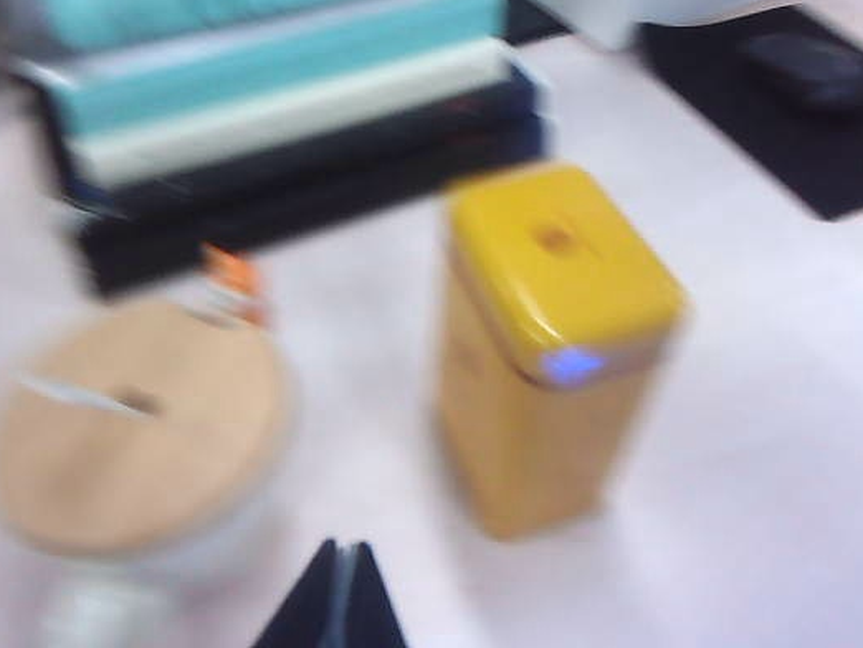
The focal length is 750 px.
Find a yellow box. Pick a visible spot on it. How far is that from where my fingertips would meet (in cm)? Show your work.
Where the fingertips would meet: at (345, 554), depth ≈ 9.5 cm
Yellow box: at (564, 308), depth ≈ 23.1 cm
Forward = object depth - fingertip depth = 23.1 - 9.5 = 13.6 cm
Right of the fingertips ≈ 5.4 cm
Down from the fingertips ≈ -2.1 cm
Distance = sqrt(forward^2 + right^2 + down^2) = sqrt(13.6^2 + 5.4^2 + (-2.1)^2) = 14.8 cm
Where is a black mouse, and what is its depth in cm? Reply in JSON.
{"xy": [822, 76], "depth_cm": 51.1}
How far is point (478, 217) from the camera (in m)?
0.262
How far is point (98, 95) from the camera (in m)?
0.377
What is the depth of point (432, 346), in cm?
38.6
